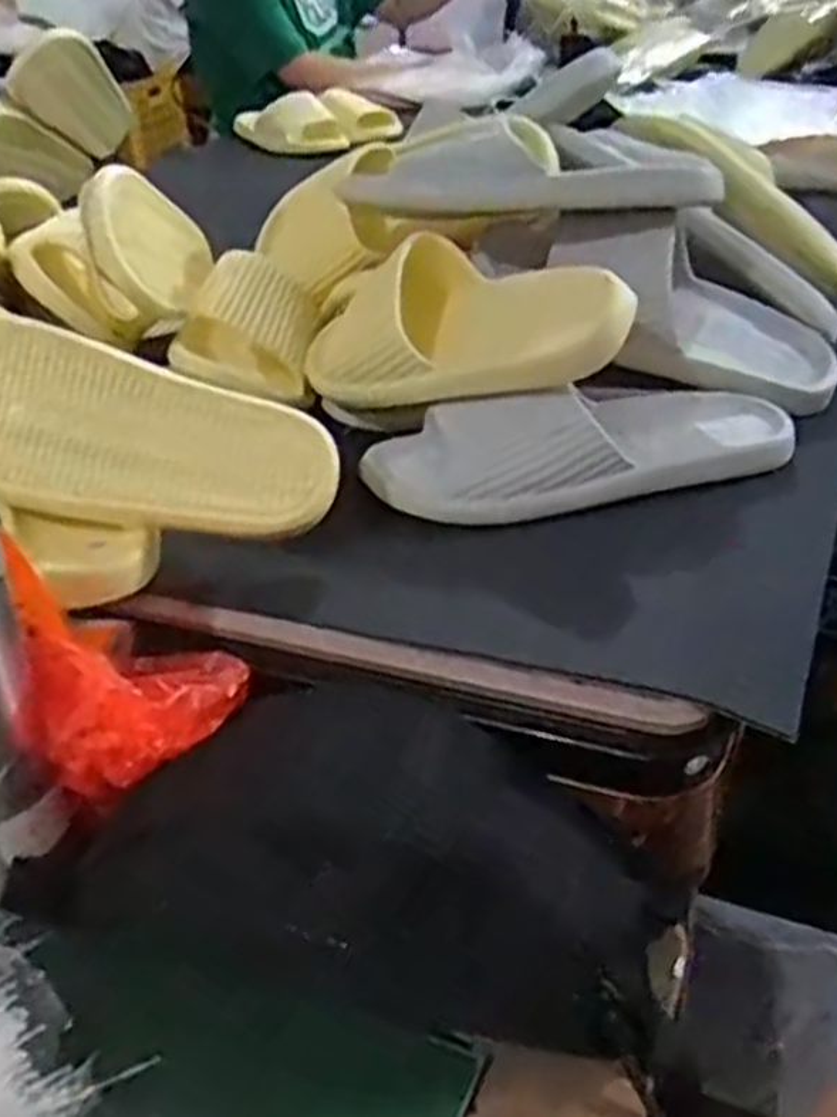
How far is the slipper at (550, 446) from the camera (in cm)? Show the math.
Edge pixels: (360, 479), (793, 423)
Actual size across the view ≈ 27.9 cm
Size in pixels = √((793 - 360)² + (479 - 423)²) = 437 px
Focal length ≈ 1060 px
Depth = focal length × actual size / size in pixels = 1060 × 27.9 / 437 = 67.7 cm
